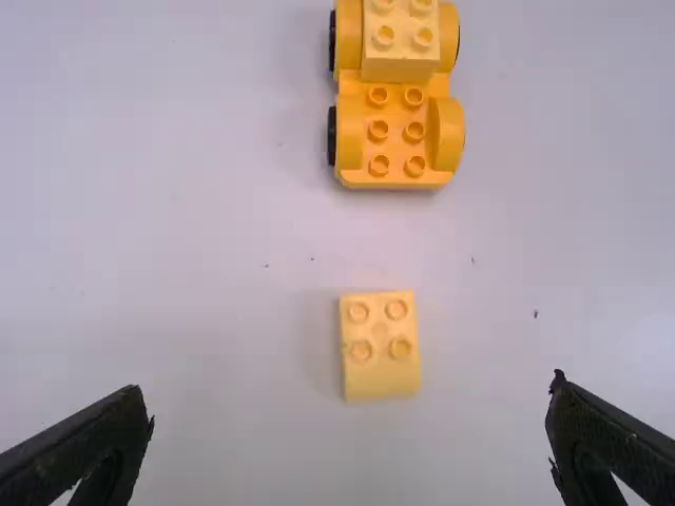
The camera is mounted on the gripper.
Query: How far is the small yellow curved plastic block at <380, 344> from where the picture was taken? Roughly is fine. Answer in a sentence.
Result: The range from the camera to the small yellow curved plastic block at <380, 344> is 17 cm.
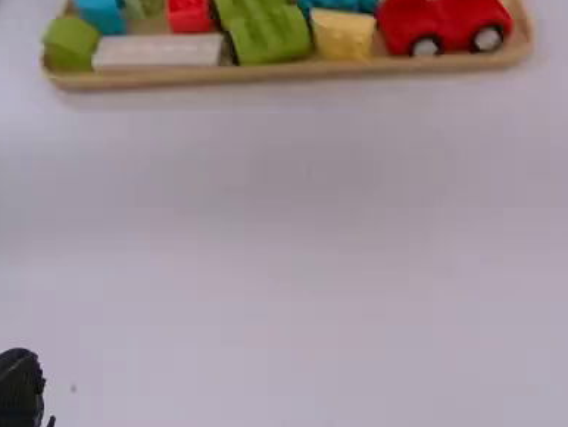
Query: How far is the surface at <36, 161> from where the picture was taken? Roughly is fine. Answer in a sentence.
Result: The range from the camera to the surface at <36, 161> is 41 cm.
